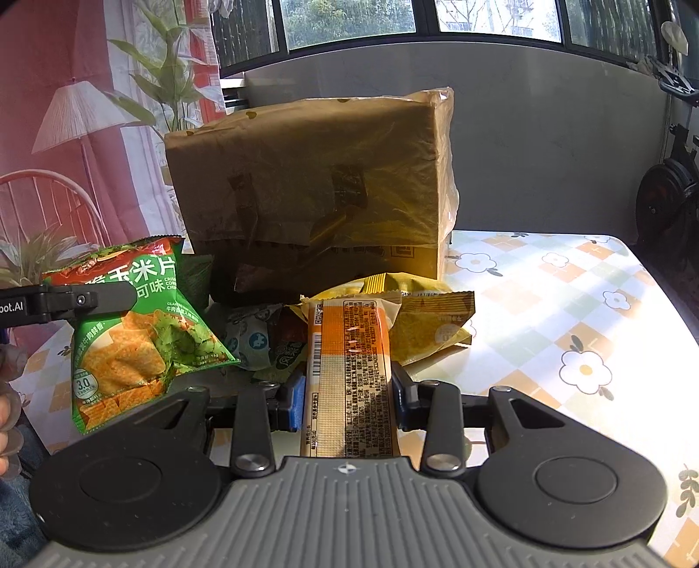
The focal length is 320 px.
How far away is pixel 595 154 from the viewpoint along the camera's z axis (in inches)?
45.61

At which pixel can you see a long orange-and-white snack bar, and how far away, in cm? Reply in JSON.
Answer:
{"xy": [349, 372], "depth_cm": 11.5}

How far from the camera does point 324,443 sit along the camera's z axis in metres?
0.095

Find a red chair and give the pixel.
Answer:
(47, 205)

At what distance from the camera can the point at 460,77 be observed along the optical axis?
3.800ft

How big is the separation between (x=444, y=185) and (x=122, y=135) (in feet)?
2.193

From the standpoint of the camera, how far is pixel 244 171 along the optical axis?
11.00 inches

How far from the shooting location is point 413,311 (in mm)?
203

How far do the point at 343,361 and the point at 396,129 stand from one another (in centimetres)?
17.4

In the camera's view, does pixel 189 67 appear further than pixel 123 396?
Yes

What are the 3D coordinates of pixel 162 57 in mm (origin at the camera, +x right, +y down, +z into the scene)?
(-454, -567, 555)

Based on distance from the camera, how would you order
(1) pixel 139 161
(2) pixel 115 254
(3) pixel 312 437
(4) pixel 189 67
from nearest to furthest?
(3) pixel 312 437, (2) pixel 115 254, (1) pixel 139 161, (4) pixel 189 67

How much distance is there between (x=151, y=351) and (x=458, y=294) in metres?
0.193

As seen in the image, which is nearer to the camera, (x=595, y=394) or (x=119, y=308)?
(x=119, y=308)

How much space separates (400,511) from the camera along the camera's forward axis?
4.4 cm

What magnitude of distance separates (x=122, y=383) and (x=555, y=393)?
320 mm

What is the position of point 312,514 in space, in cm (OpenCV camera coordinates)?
(-0.6, 3.7, 4.4)

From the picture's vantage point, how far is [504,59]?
1.057 meters

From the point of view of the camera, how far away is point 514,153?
128.8cm

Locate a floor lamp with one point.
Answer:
[78,117]
